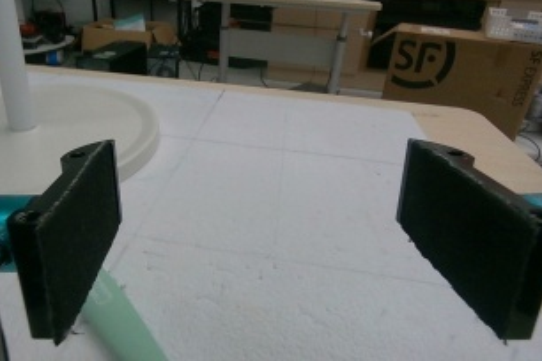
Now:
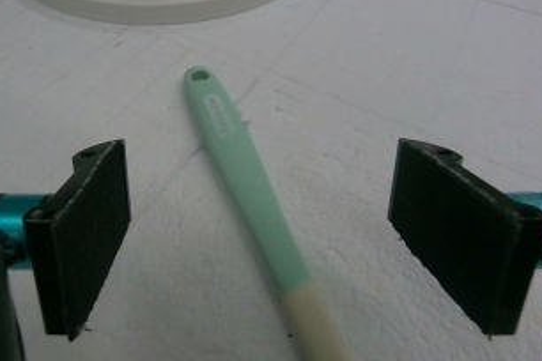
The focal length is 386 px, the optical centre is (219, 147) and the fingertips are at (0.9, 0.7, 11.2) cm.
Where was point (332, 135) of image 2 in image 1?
[199, 278]
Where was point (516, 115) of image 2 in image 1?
[330, 227]
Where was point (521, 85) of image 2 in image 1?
[327, 205]
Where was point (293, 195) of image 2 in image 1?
[176, 342]
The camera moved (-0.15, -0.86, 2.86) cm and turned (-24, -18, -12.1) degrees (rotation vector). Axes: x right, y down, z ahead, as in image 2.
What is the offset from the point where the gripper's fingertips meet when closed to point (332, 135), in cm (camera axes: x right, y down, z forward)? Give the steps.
Match in image 1: (199, 278)
Lens distortion: small
Corrected for the turn = (199, 278) rotated by (24, 18, 12.1) degrees = (312, 119)
Disparity in x = 312 - 332 = -20 px
Pixels from centre = 312 - 219 = 93 px
Depth = (focal length × move right - pixels from centre × move ahead) / disparity = (386 × (-0.15) - 93 × 2.86) / (-20) = (-57.9 - 265.98) / (-20) = -323.88 / (-20) = 16.2 cm
Right of the camera = (x - centre x) × depth / focal length = (332 - 219) × 16.2 / 386 = 4.7 cm
Down from the camera = (y - centre y) × depth / focal length = (135 - 147) × 16.2 / 386 = -0.5 cm
Offset = (right, down, depth) - fingertips = (4.7, -0.5, 16.2) - (0.9, 0.7, 11.2) = (3.8, -1.2, 5.0) cm
If I closed now, would that point be between the fingertips? no
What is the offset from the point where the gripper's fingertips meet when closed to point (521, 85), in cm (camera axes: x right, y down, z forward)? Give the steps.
Match in image 1: (327, 205)
Lens distortion: too large to triangulate
Depth ≈ 18.0 cm
Right of the camera = (x - centre x) × depth / focal length = (521 - 219) × 18.0 / 386 = 14.1 cm
Down from the camera = (y - centre y) × depth / focal length = (85 - 147) × 18.0 / 386 = -2.9 cm
Offset = (right, down, depth) - fingertips = (14.1, -2.9, 18.0) - (0.9, 0.7, 11.2) = (13.2, -3.6, 6.8) cm
If I closed now, would that point be between the fingertips? no
